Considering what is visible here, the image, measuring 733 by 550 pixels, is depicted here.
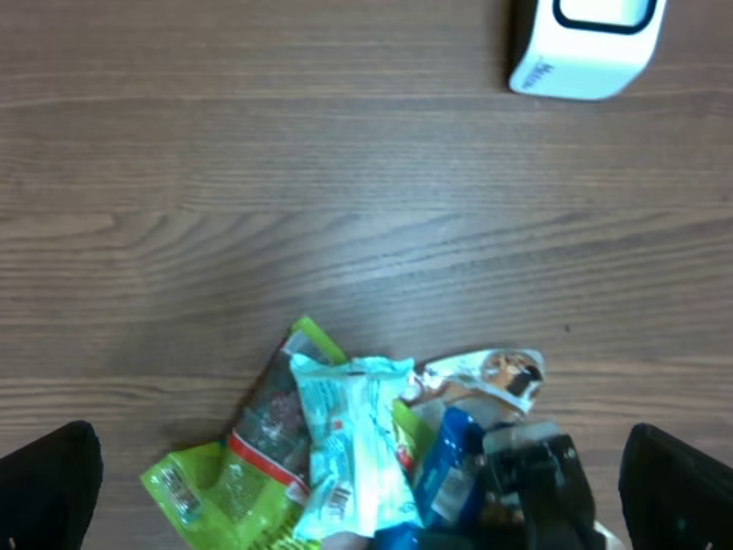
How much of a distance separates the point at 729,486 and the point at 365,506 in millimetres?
282

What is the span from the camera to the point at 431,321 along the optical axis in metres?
0.392

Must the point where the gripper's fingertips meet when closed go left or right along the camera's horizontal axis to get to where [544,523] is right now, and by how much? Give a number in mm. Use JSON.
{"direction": "right", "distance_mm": 98}

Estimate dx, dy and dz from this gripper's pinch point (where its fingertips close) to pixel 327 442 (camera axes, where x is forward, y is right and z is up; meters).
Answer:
(0.233, -0.023, -0.077)

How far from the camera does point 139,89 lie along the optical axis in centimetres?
37.8

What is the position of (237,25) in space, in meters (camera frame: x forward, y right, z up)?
(0.387, -0.102, 0.196)

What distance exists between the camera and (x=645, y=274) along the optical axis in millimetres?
410

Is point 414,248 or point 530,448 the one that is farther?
point 414,248

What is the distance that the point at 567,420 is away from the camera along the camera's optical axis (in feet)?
1.312

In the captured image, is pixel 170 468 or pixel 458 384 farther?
pixel 458 384

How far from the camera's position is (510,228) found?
0.401m

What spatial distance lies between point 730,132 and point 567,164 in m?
0.147

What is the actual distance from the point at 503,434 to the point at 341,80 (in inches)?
11.25

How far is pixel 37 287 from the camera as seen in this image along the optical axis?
36.5 cm

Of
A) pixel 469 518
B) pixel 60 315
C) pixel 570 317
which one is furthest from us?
pixel 570 317

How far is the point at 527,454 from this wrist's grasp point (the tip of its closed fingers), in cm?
20.6

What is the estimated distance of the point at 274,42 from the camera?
1.276 ft

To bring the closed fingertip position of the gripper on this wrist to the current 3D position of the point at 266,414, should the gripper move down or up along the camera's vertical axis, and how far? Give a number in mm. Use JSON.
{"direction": "down", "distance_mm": 63}

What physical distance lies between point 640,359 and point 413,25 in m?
0.328

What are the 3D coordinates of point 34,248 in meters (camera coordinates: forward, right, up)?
(0.366, -0.251, 0.020)

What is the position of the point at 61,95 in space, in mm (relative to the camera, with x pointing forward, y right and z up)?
(372, -234, 138)

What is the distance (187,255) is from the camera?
1.235 ft

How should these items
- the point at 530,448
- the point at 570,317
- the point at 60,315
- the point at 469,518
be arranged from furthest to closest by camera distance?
the point at 570,317
the point at 60,315
the point at 469,518
the point at 530,448

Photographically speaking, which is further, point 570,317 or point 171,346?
point 570,317

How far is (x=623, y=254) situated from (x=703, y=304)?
0.080m

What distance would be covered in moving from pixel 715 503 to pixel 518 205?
0.353 meters

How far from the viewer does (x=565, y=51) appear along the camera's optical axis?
34.9cm
